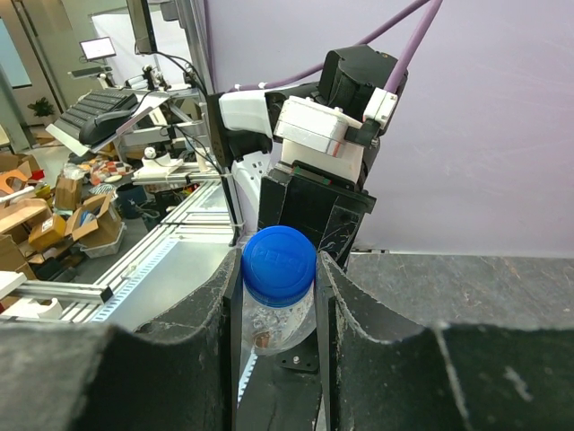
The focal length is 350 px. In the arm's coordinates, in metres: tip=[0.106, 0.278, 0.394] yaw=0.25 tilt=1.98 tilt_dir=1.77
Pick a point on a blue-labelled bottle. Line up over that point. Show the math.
Blue-labelled bottle: at (280, 256)
Where the gripper would land: (280, 258)
Gap right in the picture ≈ 0.001 m
Gap up in the picture ≈ -0.013 m
Picture right, in the arm's axes = (cos(yaw), sin(yaw)) = (cos(0.25), sin(0.25)) = (0.969, 0.247)
Picture up, in the arm's axes = (-sin(yaw), cos(yaw)) = (-0.247, 0.969)
Move = gap right · picture right + gap up · picture up = 0.001 · (0.969, 0.247) + (-0.013) · (-0.247, 0.969) = (0.004, -0.012) m
Target = tip + move = (0.106, 0.278) + (0.004, -0.012) = (0.110, 0.266) m
Distance to move = √(0.004² + (-0.012)²) = 0.013 m
Lined up before the move (within 0.02 m)? 0.013 < 0.02, so yes
